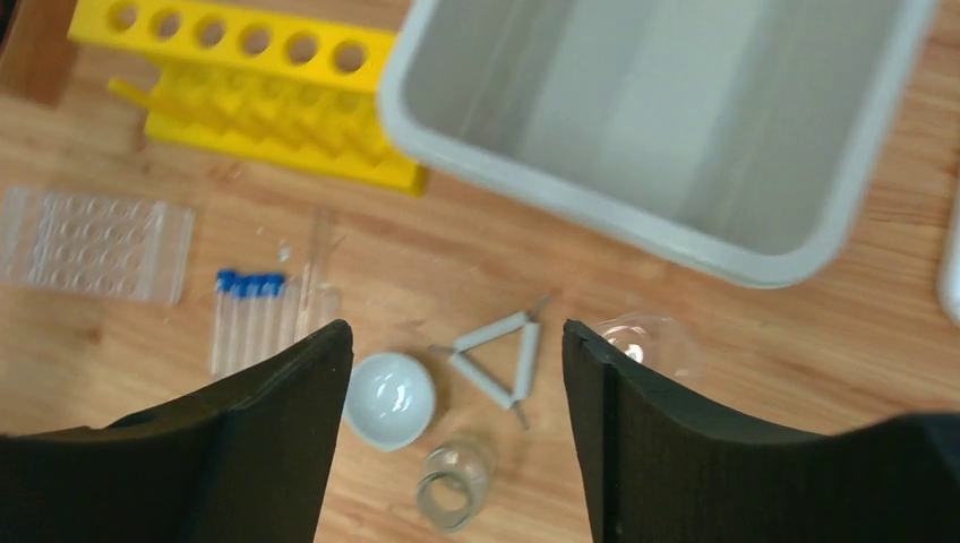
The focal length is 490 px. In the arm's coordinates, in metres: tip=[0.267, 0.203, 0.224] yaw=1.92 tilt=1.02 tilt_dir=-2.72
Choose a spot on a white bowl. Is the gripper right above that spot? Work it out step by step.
White bowl: pixel (391, 395)
Going straight down, the gripper lands at: (501, 338)
Offset right in the picture ≈ -0.077 m
Offset up in the picture ≈ -0.041 m
Picture right, in the arm's axes = (cos(yaw), sin(yaw)) = (cos(1.92), sin(1.92)) = (-0.342, 0.940)
Picture up, in the arm's axes = (-sin(yaw), cos(yaw)) = (-0.940, -0.342)
Move = offset right × picture right + offset up × picture up = -0.077 × (-0.342, 0.940) + (-0.041) × (-0.940, -0.342) = (0.065, -0.058) m
New position = tip + move = (0.267, 0.203) + (0.065, -0.058) = (0.332, 0.145) m
Length of the move = √(0.065² + (-0.058)²) = 0.087 m
Lined up (within 0.02 m)? 0.087 ≥ 0.02, so no
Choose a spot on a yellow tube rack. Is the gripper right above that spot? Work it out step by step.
Yellow tube rack: pixel (262, 95)
Going straight down, the gripper lands at: (501, 338)
Offset right in the picture ≈ -0.168 m
Offset up in the picture ≈ 0.172 m
Picture right, in the arm's axes = (cos(yaw), sin(yaw)) = (cos(1.92), sin(1.92)) = (-0.342, 0.940)
Picture up, in the arm's axes = (-sin(yaw), cos(yaw)) = (-0.940, -0.342)
Move = offset right × picture right + offset up × picture up = -0.168 × (-0.342, 0.940) + 0.172 × (-0.940, -0.342) = (-0.104, -0.217) m
New position = tip + move = (0.267, 0.203) + (-0.104, -0.217) = (0.163, -0.014) m
Length of the move = √((-0.104)² + (-0.217)²) = 0.241 m
Lined up (within 0.02 m)? 0.241 ≥ 0.02, so no
